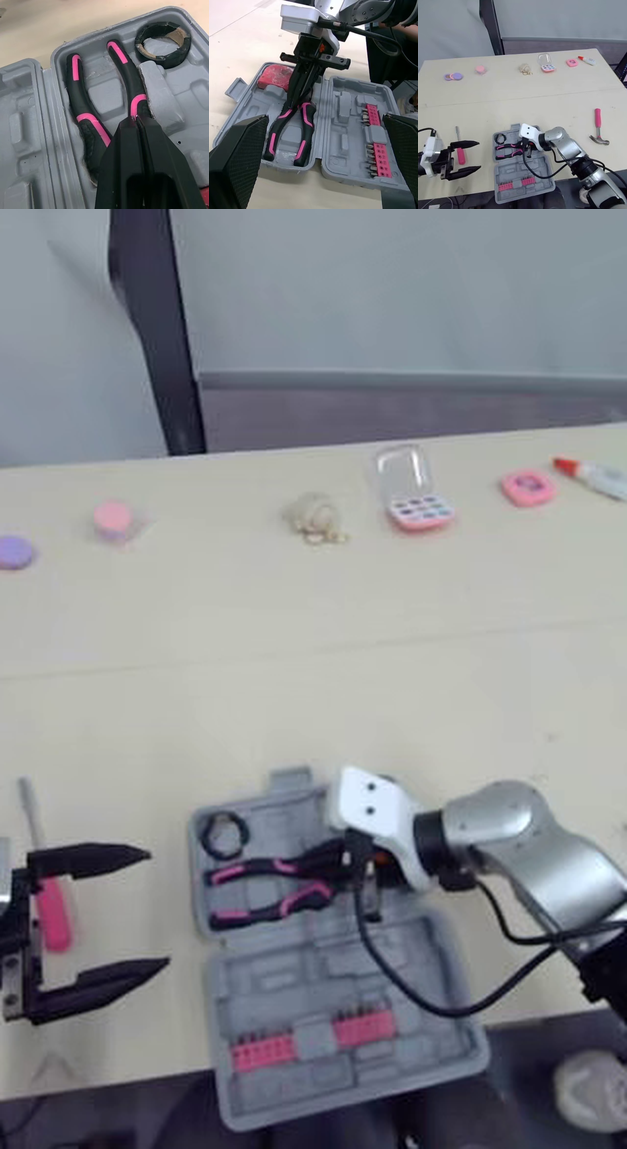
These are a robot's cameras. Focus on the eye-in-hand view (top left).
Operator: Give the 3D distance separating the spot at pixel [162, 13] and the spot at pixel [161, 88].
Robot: 2.7 inches
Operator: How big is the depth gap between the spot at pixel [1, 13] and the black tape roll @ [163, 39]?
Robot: 3.6 inches
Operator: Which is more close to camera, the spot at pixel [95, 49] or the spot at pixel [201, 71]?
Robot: The spot at pixel [201, 71]
